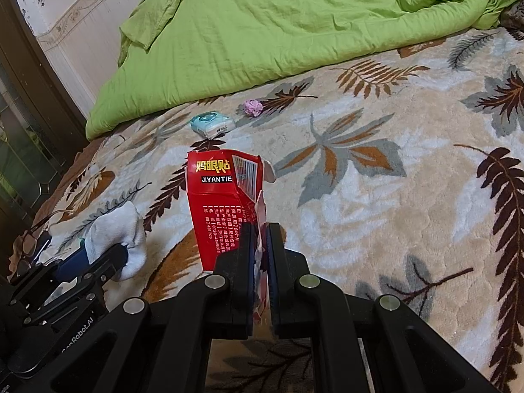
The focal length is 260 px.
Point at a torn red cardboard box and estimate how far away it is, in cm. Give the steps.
Pixel: (224, 204)
Edges: (189, 209), (255, 209)
Size in pixels = 255 − 189 = 66 px
Actual size ≈ 3.8 cm
Depth = focal length × actual size / size in pixels = 260 × 3.8 / 66 = 15.0 cm
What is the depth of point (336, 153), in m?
0.280
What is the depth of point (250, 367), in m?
0.137
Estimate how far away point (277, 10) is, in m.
0.524
